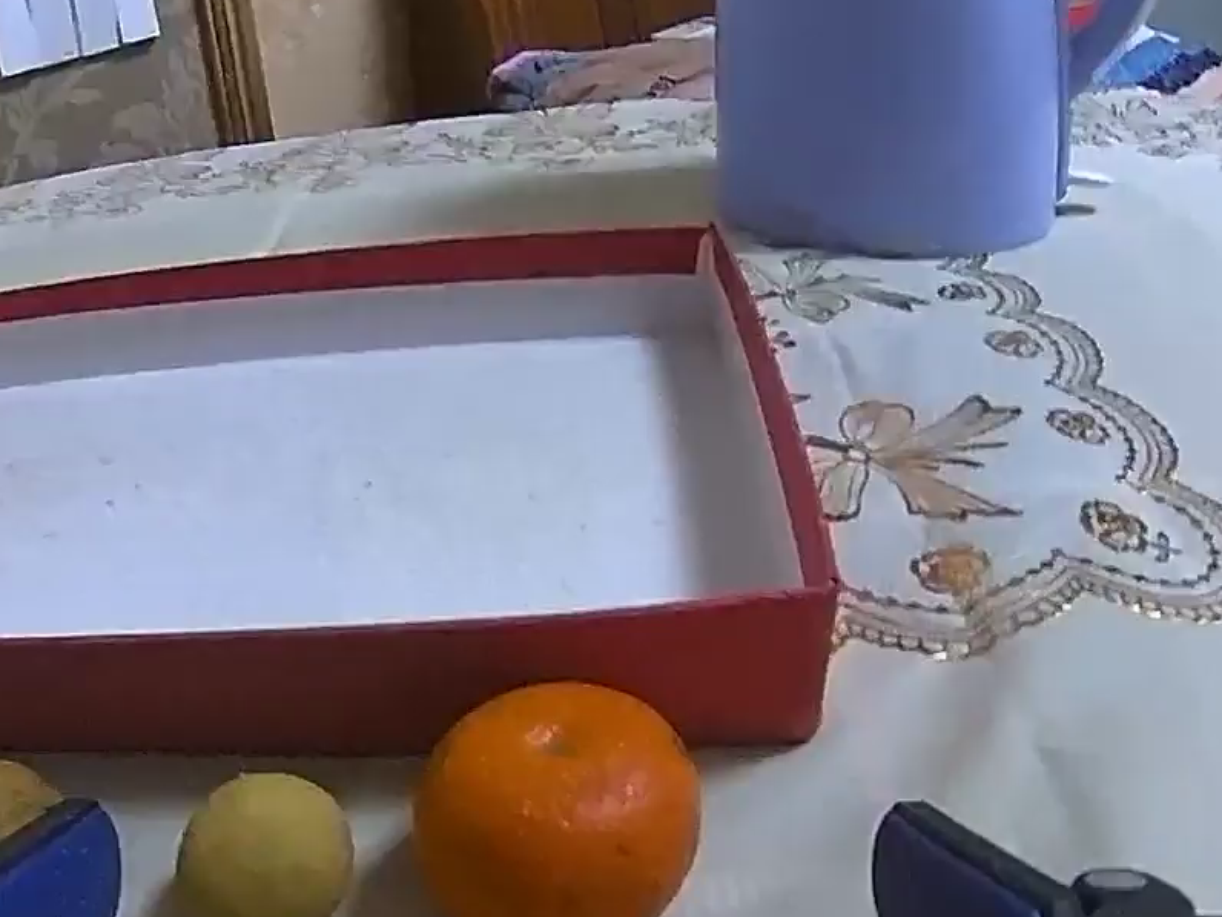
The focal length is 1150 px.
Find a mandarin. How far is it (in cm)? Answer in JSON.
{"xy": [558, 802], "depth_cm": 15.7}
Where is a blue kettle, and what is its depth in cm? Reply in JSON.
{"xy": [898, 66], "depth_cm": 38.3}
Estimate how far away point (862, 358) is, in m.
0.330
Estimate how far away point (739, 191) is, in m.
0.450
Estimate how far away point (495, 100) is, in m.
1.194
